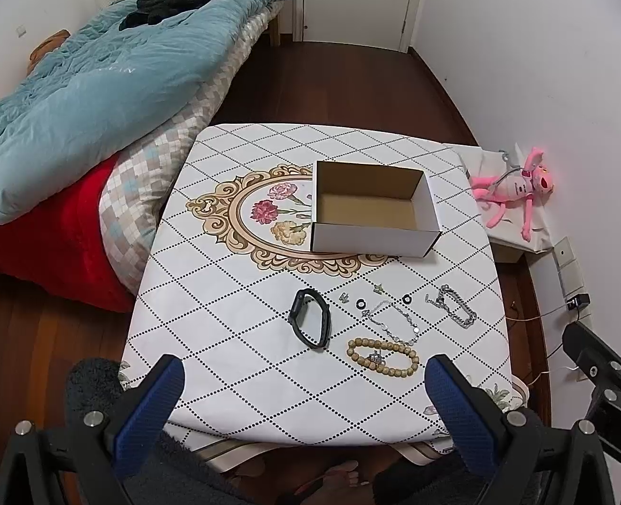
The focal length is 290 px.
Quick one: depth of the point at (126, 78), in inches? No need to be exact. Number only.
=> 17
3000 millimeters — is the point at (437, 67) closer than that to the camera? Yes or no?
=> yes
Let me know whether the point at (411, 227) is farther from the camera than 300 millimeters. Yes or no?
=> yes
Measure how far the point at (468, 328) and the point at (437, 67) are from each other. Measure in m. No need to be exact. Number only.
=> 1.86
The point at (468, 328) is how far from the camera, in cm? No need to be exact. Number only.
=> 37
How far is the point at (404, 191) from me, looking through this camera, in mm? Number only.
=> 466
